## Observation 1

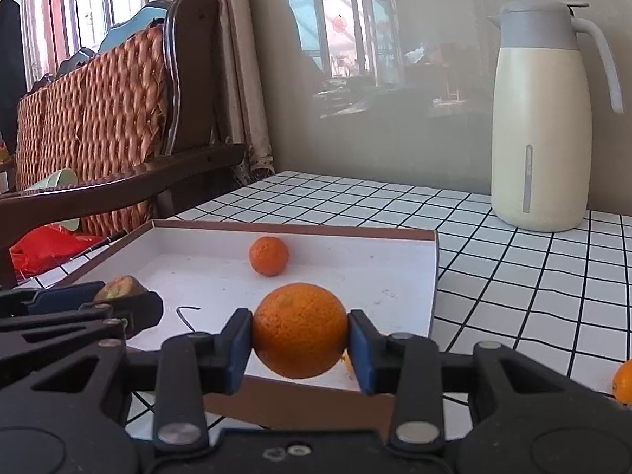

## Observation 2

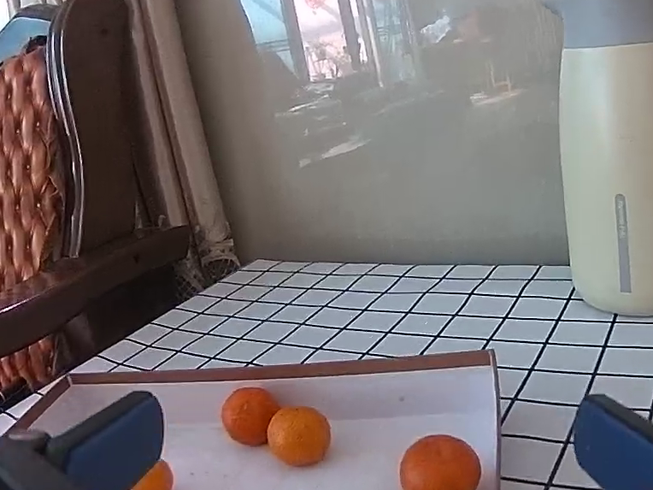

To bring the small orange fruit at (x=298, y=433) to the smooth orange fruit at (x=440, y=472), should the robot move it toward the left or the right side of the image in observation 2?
Right

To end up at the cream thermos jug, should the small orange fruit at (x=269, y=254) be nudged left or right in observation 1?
Right

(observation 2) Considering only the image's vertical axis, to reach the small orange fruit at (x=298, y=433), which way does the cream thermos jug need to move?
Down

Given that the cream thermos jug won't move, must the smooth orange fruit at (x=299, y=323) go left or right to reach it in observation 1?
Right

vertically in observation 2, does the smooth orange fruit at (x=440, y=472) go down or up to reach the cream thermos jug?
Up

